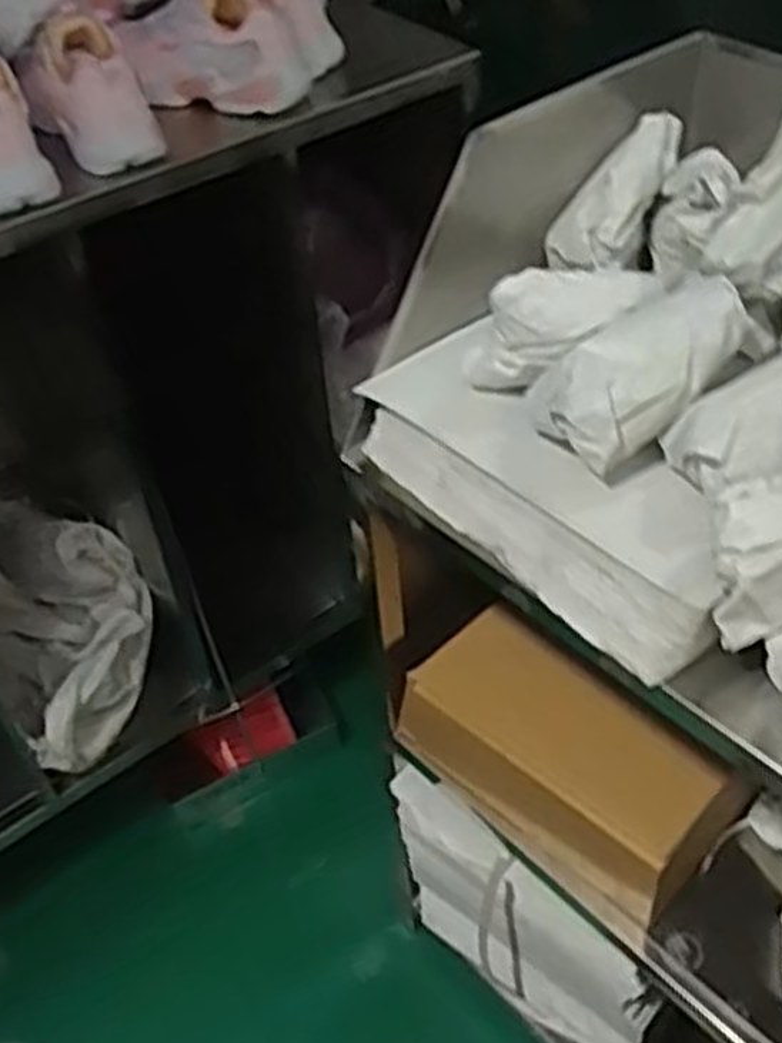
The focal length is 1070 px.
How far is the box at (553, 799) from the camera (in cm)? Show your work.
Opposite edges: (423, 661), (696, 870)
Physical span: about 31.0 cm
Apparent span = sqrt((696 - 423)^2 + (870 - 661)^2) = 344 px
Depth = focal length * physical span / apparent span = 1070 * 31.0 / 344 = 96.4 cm
